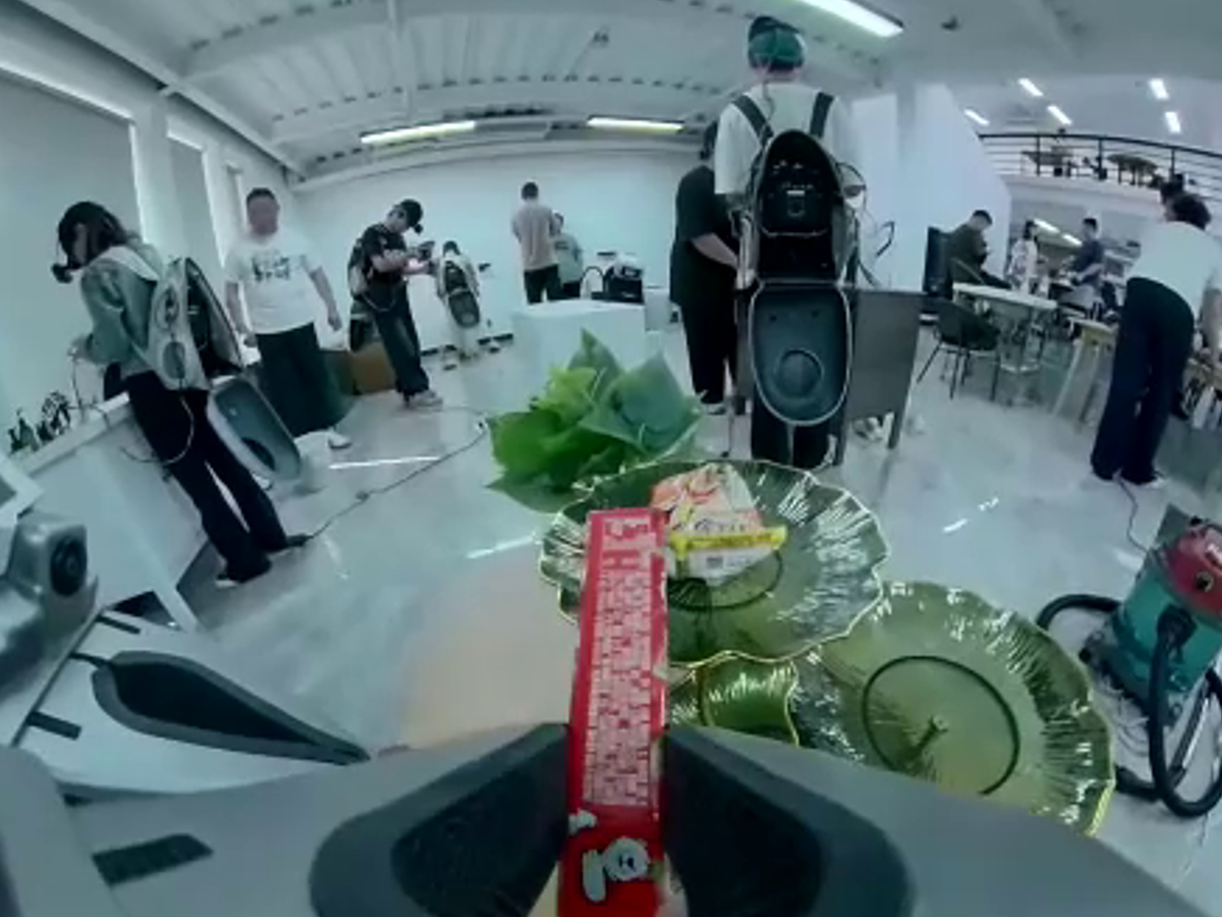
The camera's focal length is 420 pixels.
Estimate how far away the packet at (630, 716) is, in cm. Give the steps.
Real size ≈ 2.6 cm
Endpoints: (571, 713), (666, 718)
Size in the image = sqrt((666 - 571)^2 + (718 - 713)^2) = 95 px
Depth = focal length * real size / size in the image = 420 * 2.6 / 95 = 11.5 cm
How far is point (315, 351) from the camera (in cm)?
222.5
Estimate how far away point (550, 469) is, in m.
0.340
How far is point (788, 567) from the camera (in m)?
0.188
